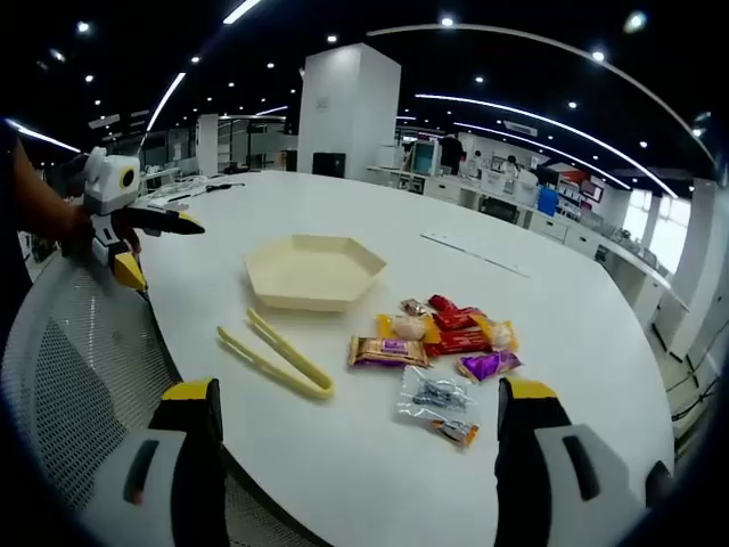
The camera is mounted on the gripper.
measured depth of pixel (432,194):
234.7 centimeters
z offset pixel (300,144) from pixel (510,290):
271.7 centimeters
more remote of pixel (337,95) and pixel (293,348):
pixel (337,95)
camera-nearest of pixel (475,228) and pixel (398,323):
pixel (398,323)
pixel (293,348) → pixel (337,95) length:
335.7 centimeters
